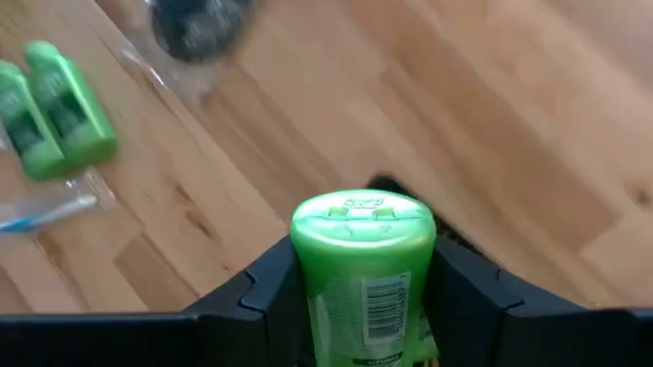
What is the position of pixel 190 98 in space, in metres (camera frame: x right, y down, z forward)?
(-0.108, -0.064, 0.248)

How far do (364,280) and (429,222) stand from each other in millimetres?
22

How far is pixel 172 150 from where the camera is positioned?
25.1 cm

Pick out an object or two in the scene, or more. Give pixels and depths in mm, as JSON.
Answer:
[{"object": "small green bottle", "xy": [363, 245], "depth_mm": 76}]

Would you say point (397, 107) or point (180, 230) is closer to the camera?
point (397, 107)

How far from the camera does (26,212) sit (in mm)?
276

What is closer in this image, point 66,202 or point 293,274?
point 293,274

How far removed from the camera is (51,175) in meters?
0.255

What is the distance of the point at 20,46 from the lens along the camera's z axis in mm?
277

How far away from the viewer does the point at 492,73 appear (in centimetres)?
20.8

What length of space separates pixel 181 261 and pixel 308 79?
0.546 feet

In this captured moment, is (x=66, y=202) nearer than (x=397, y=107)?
No

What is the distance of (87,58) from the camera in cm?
26.5

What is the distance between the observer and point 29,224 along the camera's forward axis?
0.272 metres

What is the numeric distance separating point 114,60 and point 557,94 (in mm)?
321

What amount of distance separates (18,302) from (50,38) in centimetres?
22.5

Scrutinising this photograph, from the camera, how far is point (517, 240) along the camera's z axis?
20.5cm

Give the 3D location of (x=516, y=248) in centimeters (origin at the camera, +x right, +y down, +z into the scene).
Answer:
(11.5, 4.1, 20.5)
